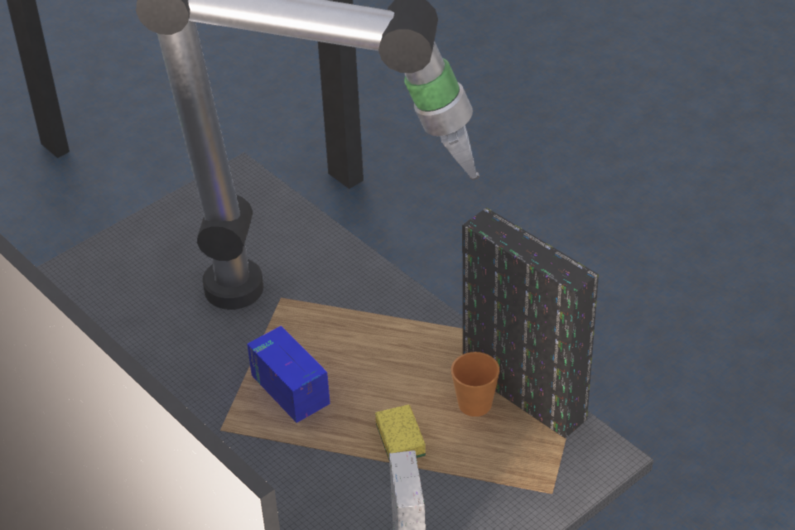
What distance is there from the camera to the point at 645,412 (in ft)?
11.663

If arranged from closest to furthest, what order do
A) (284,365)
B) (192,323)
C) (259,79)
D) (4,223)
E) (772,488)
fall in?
(284,365) < (192,323) < (772,488) < (4,223) < (259,79)

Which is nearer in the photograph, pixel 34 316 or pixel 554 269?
pixel 34 316

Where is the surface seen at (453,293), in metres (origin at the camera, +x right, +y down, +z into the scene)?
(0.138, 0.071, 3.856)

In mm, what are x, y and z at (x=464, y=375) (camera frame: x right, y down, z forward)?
(106, 174, 2459)

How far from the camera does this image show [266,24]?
2247 mm

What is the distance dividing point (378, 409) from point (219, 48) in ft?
7.868

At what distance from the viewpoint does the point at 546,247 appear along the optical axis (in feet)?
7.437

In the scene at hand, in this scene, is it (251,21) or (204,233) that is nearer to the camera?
(251,21)

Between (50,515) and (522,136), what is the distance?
2.173m

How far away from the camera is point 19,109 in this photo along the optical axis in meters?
4.456

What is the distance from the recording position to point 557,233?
400.4cm

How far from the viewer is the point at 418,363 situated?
253.8cm

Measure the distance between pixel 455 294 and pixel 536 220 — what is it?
34.2 cm

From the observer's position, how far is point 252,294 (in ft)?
8.645

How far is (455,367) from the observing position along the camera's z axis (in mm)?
2432

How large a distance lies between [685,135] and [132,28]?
1694 millimetres
